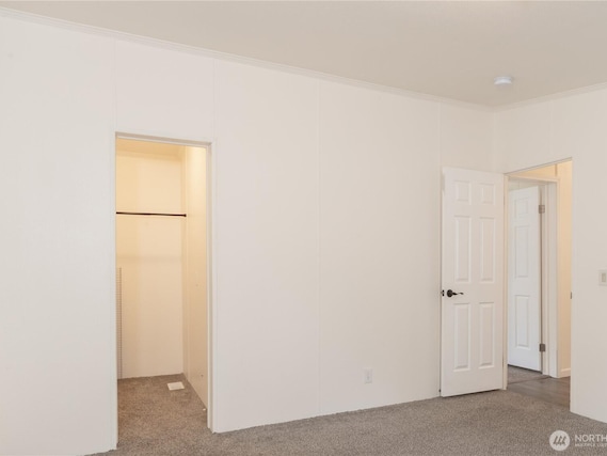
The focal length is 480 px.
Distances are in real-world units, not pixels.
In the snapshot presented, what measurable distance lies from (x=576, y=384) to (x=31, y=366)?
13.0 feet

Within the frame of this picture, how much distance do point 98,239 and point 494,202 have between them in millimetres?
3339

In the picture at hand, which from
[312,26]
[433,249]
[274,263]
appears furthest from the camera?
[433,249]

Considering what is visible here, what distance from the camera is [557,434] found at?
134 inches

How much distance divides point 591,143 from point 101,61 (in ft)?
12.1

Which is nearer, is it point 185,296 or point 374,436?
point 374,436

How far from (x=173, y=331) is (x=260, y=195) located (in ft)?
7.44

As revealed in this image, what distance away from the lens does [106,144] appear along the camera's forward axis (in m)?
3.06

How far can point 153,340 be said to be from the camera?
4931mm

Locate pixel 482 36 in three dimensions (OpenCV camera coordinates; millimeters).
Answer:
(1113, -1186, 2990)

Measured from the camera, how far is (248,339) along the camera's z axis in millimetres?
3446

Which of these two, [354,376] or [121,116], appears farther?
[354,376]

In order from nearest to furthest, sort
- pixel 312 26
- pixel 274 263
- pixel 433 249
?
pixel 312 26
pixel 274 263
pixel 433 249

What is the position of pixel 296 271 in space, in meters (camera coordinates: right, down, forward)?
(-0.06, 0.33, 3.63)

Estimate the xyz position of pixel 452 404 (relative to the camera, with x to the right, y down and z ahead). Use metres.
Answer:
(1.25, 1.47, 4.02)

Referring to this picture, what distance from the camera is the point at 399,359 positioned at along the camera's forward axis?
404 centimetres

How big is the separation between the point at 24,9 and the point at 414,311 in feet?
11.5

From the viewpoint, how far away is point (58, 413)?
2.90 metres

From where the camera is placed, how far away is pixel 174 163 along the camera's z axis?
5145mm

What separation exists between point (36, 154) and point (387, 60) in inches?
93.3

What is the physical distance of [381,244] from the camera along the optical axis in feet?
13.1

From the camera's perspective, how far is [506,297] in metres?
4.48
